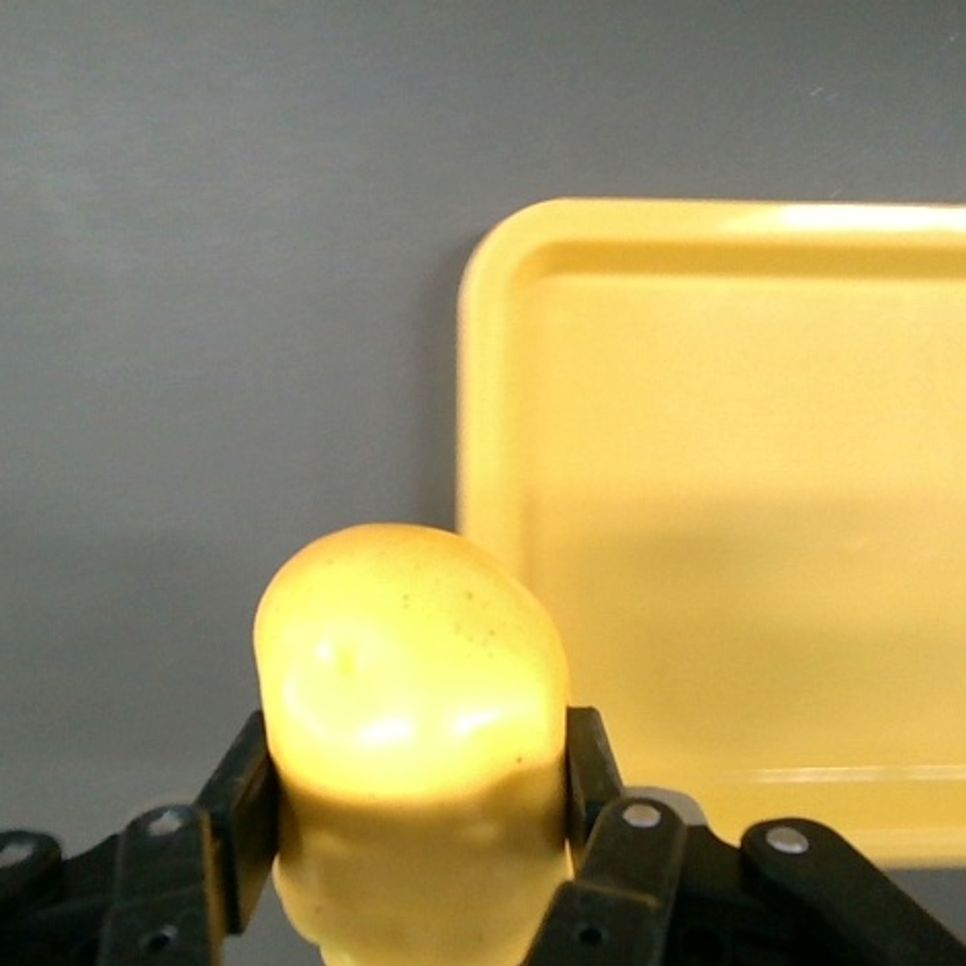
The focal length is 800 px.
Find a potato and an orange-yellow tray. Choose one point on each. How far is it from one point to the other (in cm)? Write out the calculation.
Potato: at (412, 700), depth ≈ 12.3 cm
Orange-yellow tray: at (797, 537), depth ≈ 32.9 cm
Offset in the image plane ≈ 14.4 cm
Depth offset = 32.9 − 12.3 = 20.6 cm
Straight-line distance = √(offset in the image plane² + depth offset²) = √(14.4² + 20.6²) = 25.1 cm
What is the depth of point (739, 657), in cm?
33.6
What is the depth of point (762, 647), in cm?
33.6
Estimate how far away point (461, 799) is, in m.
0.124
